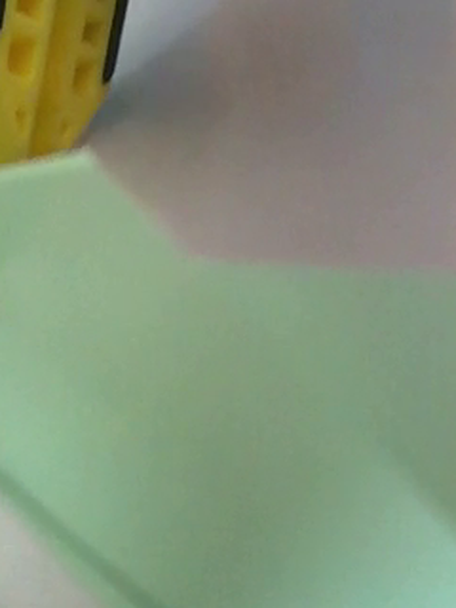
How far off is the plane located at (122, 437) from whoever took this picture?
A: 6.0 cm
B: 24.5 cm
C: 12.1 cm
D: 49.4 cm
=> C
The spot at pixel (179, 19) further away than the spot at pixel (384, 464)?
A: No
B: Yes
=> B
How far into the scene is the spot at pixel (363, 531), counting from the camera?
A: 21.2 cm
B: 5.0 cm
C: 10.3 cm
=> C
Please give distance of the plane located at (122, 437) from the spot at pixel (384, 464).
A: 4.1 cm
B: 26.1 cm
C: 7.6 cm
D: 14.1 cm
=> A
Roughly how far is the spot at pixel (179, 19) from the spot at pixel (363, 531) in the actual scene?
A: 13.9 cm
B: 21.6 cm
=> B
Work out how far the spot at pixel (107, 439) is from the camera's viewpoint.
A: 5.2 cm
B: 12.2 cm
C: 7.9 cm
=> B
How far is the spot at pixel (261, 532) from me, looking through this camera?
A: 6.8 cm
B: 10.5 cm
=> B
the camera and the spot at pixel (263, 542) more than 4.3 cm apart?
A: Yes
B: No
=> A
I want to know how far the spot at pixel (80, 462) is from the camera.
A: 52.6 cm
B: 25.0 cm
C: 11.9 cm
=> C
